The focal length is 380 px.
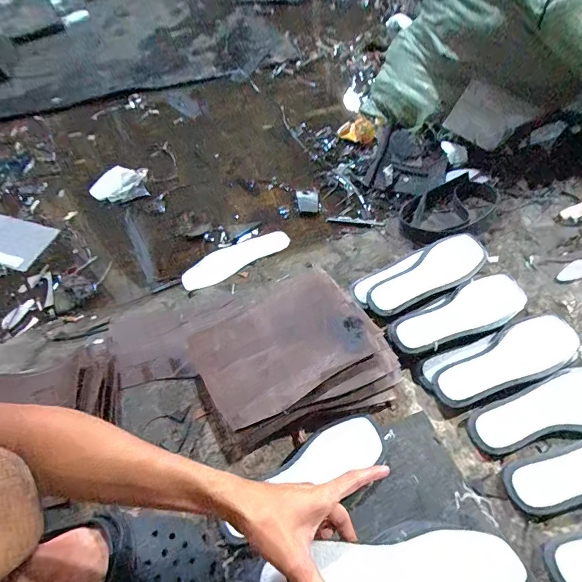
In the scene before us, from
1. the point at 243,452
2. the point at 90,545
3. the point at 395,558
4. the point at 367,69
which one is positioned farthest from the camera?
the point at 367,69

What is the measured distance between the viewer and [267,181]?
98.4cm

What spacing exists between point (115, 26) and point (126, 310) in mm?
1543

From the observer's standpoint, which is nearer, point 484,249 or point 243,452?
point 243,452

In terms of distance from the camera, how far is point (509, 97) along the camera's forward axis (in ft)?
2.825

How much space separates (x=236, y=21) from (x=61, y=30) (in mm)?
632

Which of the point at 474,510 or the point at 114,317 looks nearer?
the point at 474,510

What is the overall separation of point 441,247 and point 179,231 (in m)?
0.585

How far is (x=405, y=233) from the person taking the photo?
809 mm

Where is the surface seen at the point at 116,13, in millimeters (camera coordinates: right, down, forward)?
(-745, -1181, 1626)

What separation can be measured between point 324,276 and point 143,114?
90.6 centimetres

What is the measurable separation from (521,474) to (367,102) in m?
0.978

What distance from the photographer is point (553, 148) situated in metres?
0.912

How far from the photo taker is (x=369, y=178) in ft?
3.090

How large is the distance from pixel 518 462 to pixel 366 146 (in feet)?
2.619

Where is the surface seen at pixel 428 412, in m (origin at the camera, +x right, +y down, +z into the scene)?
(0.213, 0.188, 0.590)

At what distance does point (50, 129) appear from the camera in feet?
4.002

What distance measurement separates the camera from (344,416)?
1.847 ft

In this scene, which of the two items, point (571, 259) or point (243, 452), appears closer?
point (243, 452)

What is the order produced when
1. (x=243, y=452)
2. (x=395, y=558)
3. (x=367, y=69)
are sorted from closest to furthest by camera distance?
1. (x=395, y=558)
2. (x=243, y=452)
3. (x=367, y=69)

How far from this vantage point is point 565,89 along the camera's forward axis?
823mm

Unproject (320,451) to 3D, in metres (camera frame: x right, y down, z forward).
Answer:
(0.041, 0.223, 0.531)

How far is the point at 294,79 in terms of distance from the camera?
4.113ft
